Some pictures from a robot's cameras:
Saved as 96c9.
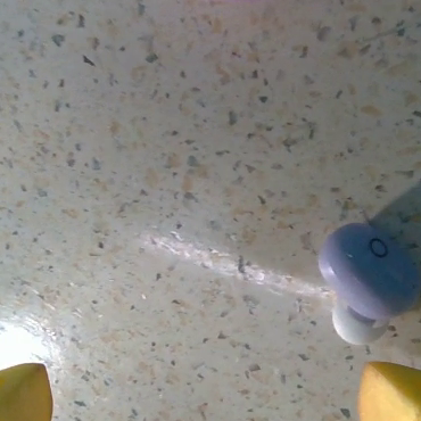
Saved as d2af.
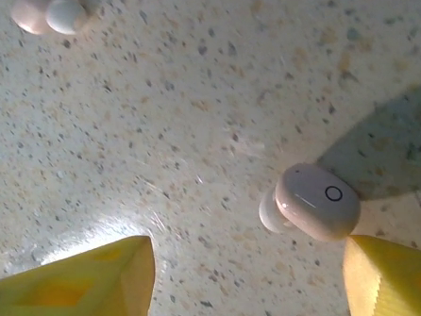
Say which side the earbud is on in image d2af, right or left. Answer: Right.
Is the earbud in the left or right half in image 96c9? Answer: Right.
